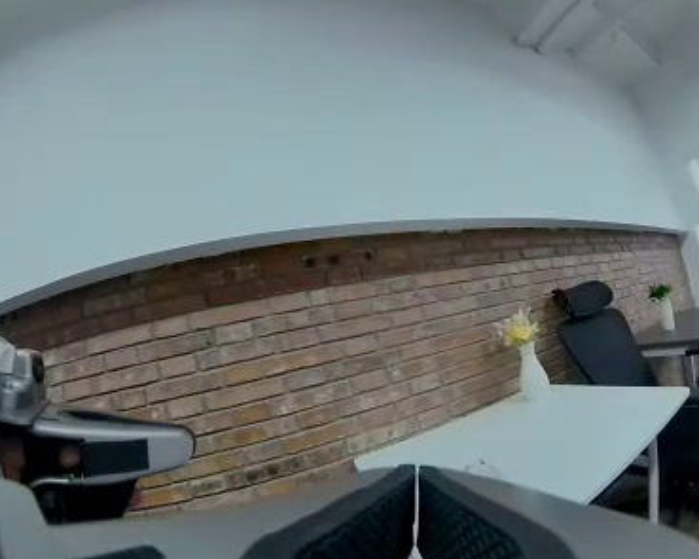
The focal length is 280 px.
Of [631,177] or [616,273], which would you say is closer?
[616,273]

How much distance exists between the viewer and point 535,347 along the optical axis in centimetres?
98.7

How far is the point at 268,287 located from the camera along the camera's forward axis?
89.4 cm

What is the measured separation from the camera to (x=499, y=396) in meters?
0.90

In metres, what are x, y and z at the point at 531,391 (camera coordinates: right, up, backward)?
(0.606, -0.370, -0.781)

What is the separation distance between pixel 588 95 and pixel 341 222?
2.27 meters

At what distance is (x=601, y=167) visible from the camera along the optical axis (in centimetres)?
127.8

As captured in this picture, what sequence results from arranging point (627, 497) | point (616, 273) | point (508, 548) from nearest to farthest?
point (508, 548) → point (627, 497) → point (616, 273)

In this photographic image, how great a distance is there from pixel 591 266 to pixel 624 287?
14.00 inches

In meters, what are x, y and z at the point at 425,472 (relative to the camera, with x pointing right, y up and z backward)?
(0.025, -0.070, -0.086)

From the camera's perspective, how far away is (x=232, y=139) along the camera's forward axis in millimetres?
874

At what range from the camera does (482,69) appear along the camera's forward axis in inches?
49.32

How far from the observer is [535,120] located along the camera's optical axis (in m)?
1.22

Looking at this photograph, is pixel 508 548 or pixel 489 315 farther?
pixel 489 315

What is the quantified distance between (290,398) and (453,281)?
691 mm

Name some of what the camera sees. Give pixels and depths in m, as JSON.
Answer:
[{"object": "table", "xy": [574, 427], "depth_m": 0.486}, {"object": "office chair", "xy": [618, 349], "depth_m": 0.850}]

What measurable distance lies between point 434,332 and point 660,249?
2280mm

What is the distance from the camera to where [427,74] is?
3.718 feet
